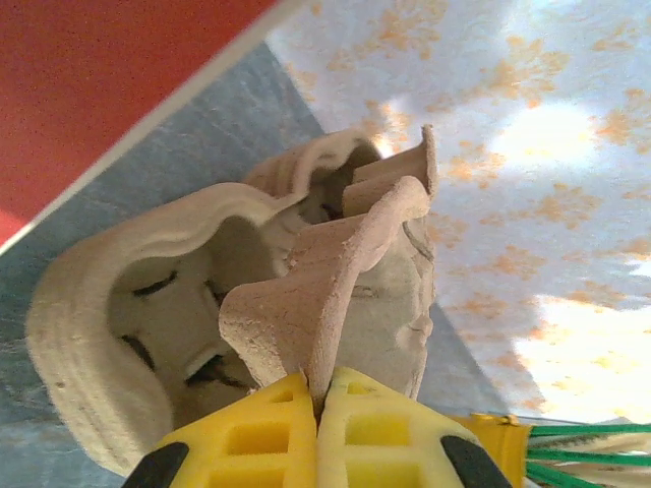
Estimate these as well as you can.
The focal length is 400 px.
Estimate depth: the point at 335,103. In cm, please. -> That's 37.5 cm.
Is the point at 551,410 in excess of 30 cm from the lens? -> Yep
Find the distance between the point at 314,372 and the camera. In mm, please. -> Roughly 82 mm from the viewpoint.
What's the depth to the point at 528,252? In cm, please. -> Close to 43.3 cm.
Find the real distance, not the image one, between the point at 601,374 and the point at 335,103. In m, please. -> Around 0.520 m, point to point.
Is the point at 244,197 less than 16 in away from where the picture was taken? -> Yep
